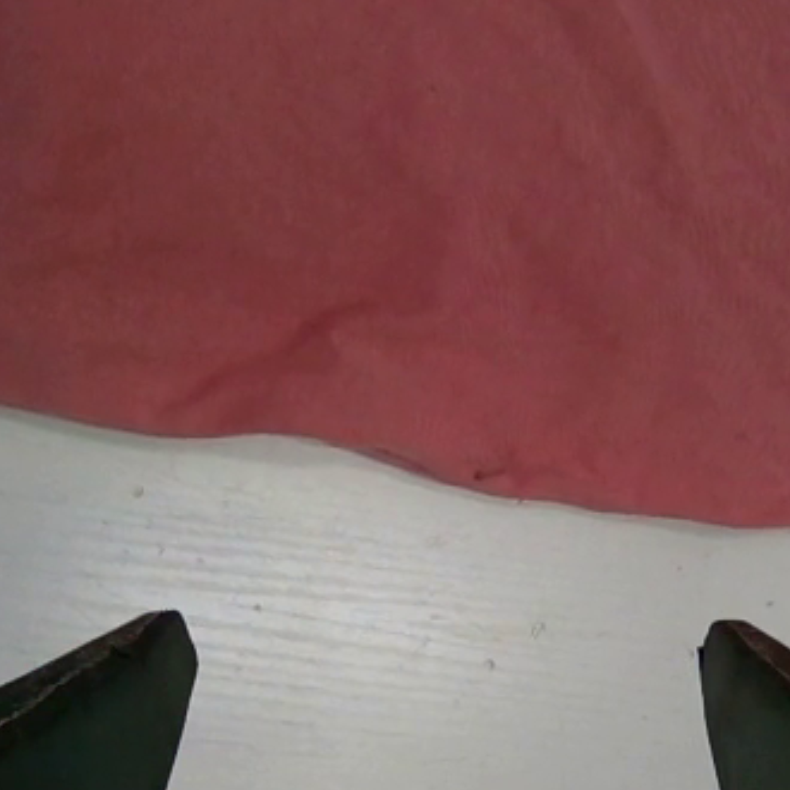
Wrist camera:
Operator: What direction, left or right, puts the gripper in line with the cloth at pixel (714, 235)? Reply in plain English.
Robot: The cloth at pixel (714, 235)? right.
Operator: Approach-axis distance from fingertips to the cloth at pixel (714, 235), please. Reply in plain English.
Robot: Still 186 mm.
